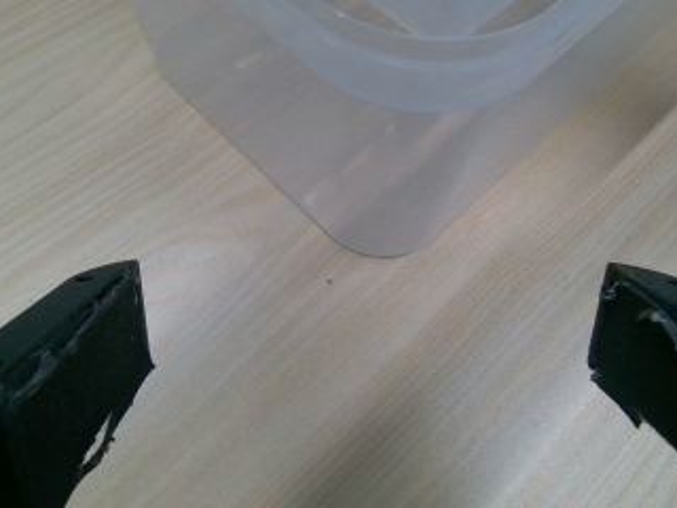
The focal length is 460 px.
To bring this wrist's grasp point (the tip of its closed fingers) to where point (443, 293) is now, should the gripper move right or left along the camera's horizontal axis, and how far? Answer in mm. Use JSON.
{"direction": "right", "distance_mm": 35}

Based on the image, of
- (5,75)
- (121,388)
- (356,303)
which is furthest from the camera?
(5,75)

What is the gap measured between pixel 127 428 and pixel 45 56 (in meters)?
0.197

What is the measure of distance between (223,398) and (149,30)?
165 millimetres

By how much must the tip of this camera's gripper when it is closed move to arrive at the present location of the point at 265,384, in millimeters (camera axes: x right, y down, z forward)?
(-33, 39, 51)

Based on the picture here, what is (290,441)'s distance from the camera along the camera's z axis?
0.516 feet

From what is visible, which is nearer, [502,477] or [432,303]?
[502,477]

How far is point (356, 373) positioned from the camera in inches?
6.60

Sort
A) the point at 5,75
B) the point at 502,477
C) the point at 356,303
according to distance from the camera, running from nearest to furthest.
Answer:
the point at 502,477 < the point at 356,303 < the point at 5,75

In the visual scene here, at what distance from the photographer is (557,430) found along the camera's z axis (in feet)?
0.527

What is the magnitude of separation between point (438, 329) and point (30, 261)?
0.545 ft

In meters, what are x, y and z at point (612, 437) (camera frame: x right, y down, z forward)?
(0.095, 0.063, 0.160)

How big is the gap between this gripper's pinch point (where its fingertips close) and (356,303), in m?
0.066

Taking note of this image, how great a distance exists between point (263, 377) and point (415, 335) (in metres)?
0.059

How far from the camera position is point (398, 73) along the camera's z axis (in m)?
0.097

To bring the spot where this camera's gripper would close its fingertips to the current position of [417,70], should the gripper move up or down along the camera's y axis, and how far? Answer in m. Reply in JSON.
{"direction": "up", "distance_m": 0.046}

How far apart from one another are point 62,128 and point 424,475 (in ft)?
0.710

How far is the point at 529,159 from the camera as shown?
21.0 cm

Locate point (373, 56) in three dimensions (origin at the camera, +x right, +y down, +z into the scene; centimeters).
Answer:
(0.7, -4.1, 9.6)

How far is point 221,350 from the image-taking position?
17.0 centimetres

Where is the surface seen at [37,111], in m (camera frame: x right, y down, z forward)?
(-0.146, -0.069, 0.217)

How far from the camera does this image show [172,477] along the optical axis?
0.496 feet

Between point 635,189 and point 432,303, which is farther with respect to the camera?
point 635,189

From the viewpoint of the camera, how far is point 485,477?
0.504 feet

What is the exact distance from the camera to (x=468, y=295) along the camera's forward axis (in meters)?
0.182

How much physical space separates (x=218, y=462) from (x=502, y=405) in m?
0.100
